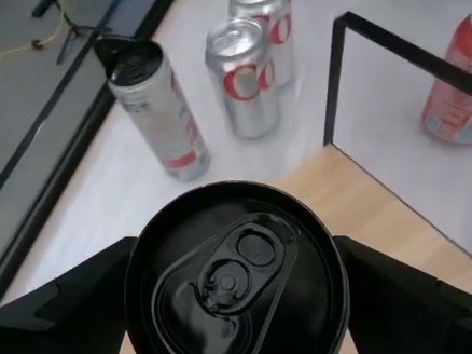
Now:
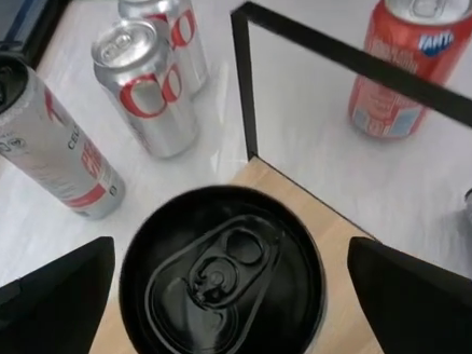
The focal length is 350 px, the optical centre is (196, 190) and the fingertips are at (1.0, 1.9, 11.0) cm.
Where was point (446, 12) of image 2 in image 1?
out of view
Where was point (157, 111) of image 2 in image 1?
[251, 96]
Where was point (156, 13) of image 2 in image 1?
[261, 14]
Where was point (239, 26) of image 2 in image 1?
[337, 31]
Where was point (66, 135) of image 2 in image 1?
[179, 106]
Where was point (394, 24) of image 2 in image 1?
out of view
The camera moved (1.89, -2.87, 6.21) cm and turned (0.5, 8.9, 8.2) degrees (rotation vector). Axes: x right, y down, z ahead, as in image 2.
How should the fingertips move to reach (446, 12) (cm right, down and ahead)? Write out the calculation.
In image 1: out of view, so can't triangulate
Depth by eye ≈ 21.5 cm
Right of the camera ≈ 15.6 cm
Down from the camera ≈ -11.1 cm
Offset = (right, down, depth) - fingertips = (15.6, -11.1, 21.5) - (1.0, 1.9, 11.0) = (14.6, -13.0, 10.5) cm
Would closing now pinch that exact spot? no
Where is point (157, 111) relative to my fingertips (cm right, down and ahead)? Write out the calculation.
In image 1: (251, 96)
Lens distortion: small
With the camera's turn undone = (251, 96) rotated by (-0.5, -8.9, -8.2) degrees = (183, 97)
Parallax in x = 183 - 157 = 26 px
Pixels from centre = 183 - 196 = -13 px
Depth = (focal length × move right - pixels from centre × move ahead) / parallax = (350 × 1.89 - (-13) × 6.21) / 26 = (661.5 - (-80.73)) / 26 = 742.23 / 26 = 28.5 cm
Right of the camera = (x - centre x) × depth / focal length = (157 - 196) × 28.5 / 350 = -3.2 cm
Down from the camera = (y - centre y) × depth / focal length = (111 - 190) × 28.5 / 350 = -6.4 cm
Offset = (right, down, depth) - fingertips = (-3.2, -6.4, 28.5) - (1.0, 1.9, 11.0) = (-4.2, -8.3, 17.5) cm
Would closing now pinch that exact spot? no
